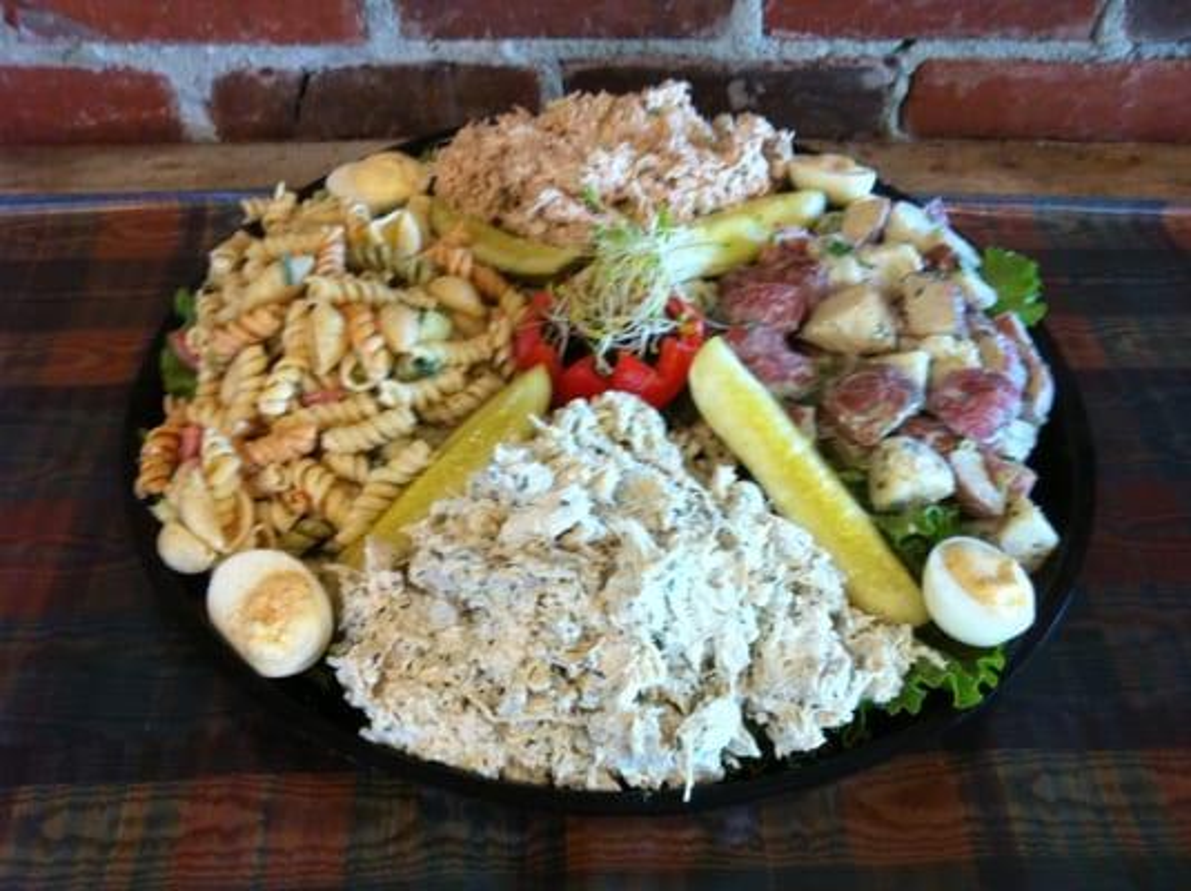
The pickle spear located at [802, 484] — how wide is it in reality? 2.6 cm
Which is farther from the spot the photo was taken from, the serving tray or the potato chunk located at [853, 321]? the potato chunk
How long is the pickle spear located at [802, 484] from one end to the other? 13.7 cm
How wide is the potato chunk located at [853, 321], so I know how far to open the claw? 2.7 cm
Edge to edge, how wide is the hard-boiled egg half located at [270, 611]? 4.1 cm
